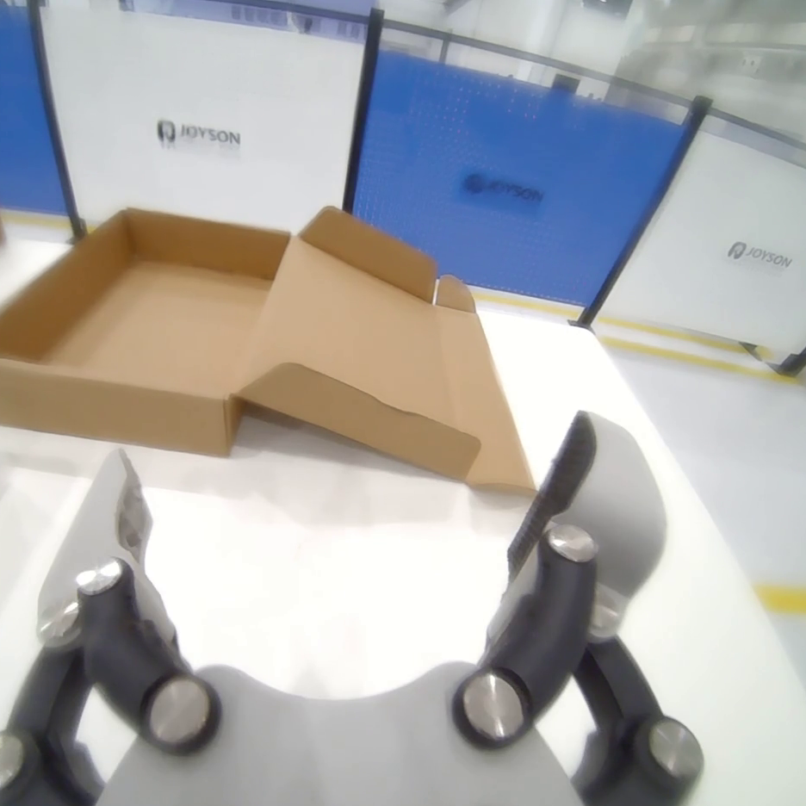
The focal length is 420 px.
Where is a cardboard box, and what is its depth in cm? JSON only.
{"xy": [162, 324], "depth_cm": 45.5}
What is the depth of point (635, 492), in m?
0.075
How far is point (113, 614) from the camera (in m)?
0.073
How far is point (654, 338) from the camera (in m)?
2.530
